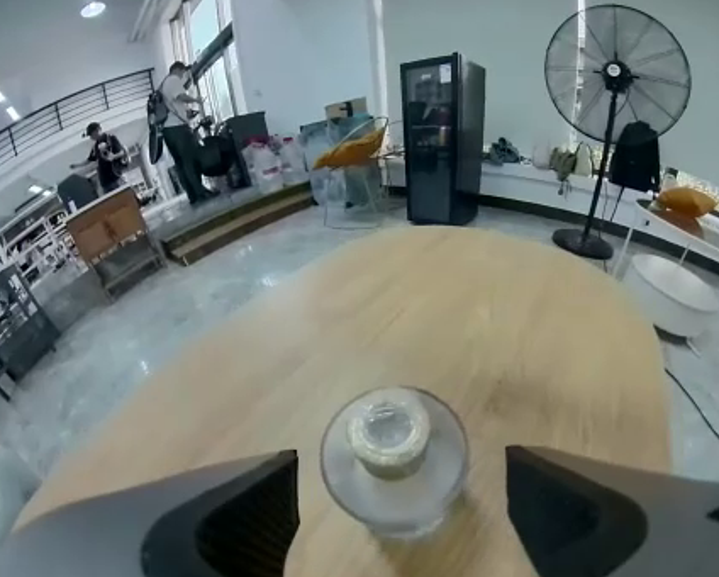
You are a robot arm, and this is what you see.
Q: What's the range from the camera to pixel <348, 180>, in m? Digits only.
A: 2.442
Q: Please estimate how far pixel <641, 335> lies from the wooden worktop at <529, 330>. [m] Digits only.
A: 0.153
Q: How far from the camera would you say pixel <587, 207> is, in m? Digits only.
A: 1.518
